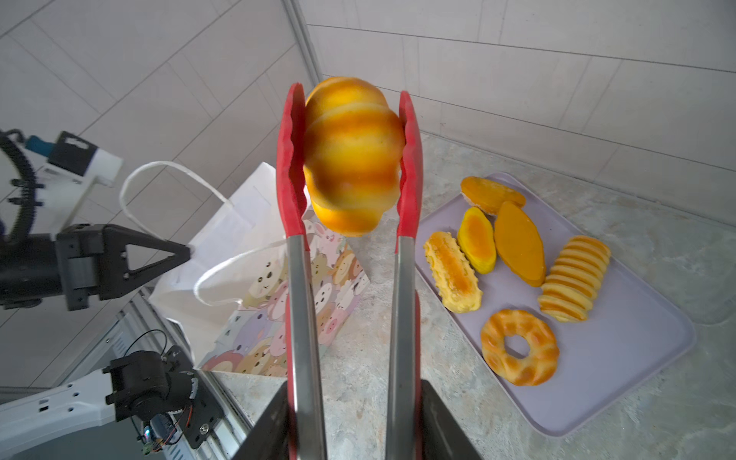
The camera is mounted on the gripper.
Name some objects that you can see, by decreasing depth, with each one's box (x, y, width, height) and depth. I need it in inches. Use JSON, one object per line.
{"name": "oval yellow bread", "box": [461, 176, 65, 39], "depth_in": 18.9}
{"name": "oval yellow bread", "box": [457, 207, 39, 67], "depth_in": 18.4}
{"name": "oval yellow bread", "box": [424, 232, 58, 81], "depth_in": 17.2}
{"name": "oval yellow bread", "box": [495, 201, 51, 86], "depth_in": 17.2}
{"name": "oval yellow bread", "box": [538, 235, 73, 87], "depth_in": 15.6}
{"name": "purple tray", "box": [415, 173, 280, 264], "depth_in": 15.1}
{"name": "oval yellow bread", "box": [304, 77, 101, 159], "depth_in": 4.5}

